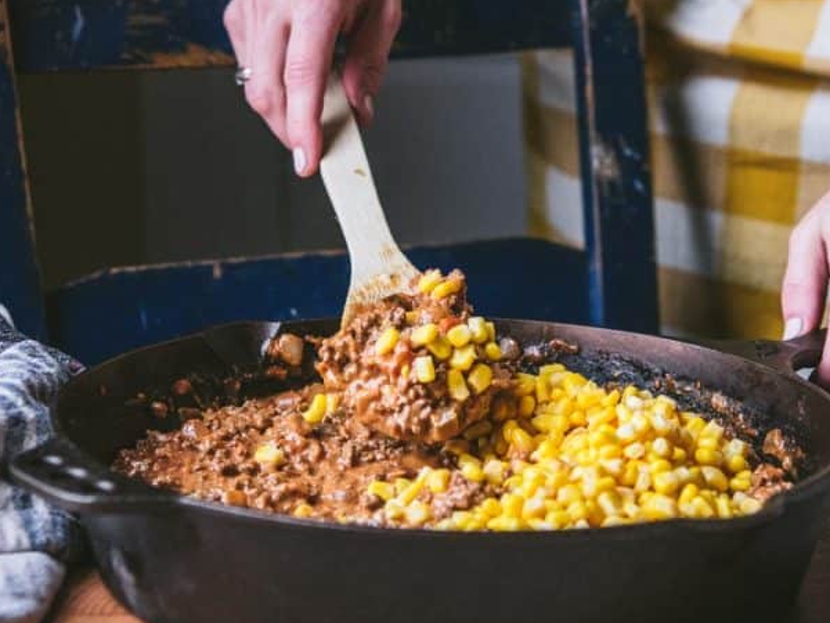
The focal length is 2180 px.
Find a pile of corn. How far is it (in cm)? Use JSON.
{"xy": [583, 463], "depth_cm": 80.4}
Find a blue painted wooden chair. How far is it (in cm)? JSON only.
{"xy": [188, 31], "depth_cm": 107.4}
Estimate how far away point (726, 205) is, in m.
1.25
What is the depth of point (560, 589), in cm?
71.2
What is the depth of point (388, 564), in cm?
70.4
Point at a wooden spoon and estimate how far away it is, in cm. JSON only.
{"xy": [358, 209], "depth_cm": 90.5}
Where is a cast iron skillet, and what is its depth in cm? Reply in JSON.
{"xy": [446, 576], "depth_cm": 70.6}
